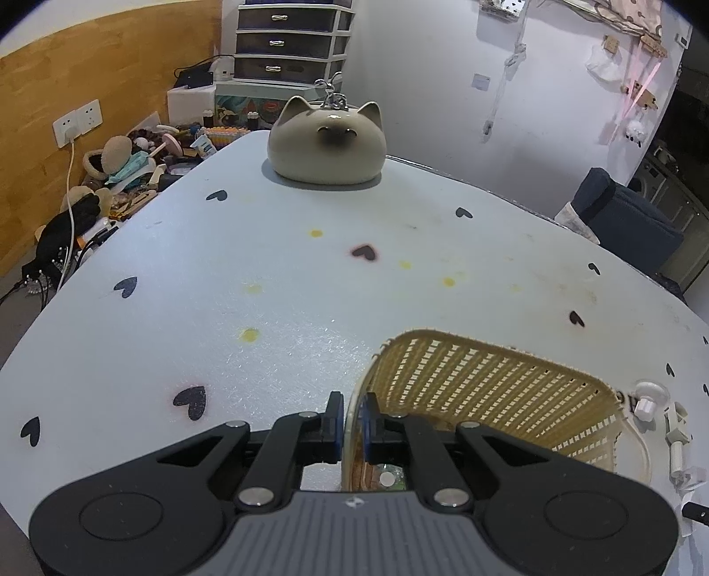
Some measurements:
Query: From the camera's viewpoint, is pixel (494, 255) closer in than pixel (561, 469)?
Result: no
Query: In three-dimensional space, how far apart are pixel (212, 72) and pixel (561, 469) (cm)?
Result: roughly 133.9 centimetres
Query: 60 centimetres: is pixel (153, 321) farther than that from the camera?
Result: no
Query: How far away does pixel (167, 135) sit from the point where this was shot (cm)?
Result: It's about 78.9 centimetres away.
